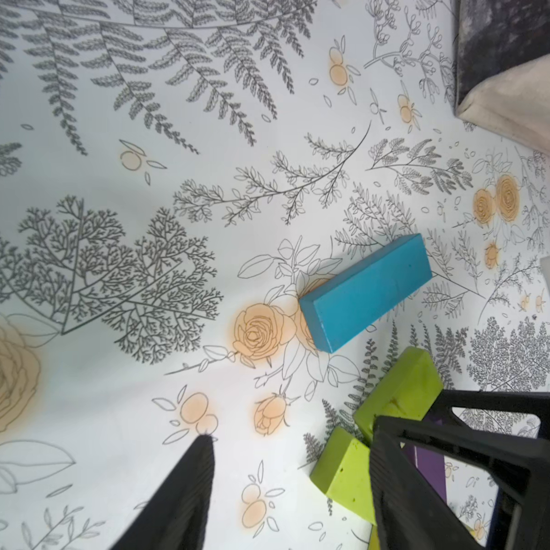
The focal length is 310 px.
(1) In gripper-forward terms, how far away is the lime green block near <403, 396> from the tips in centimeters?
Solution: 7.0
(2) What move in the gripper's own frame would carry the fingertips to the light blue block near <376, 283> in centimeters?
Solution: 4.9 to the right; 0.6 up; 8.9 forward
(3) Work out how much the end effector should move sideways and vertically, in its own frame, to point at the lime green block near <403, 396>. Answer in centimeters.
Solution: 6.9 to the right; 5.5 down
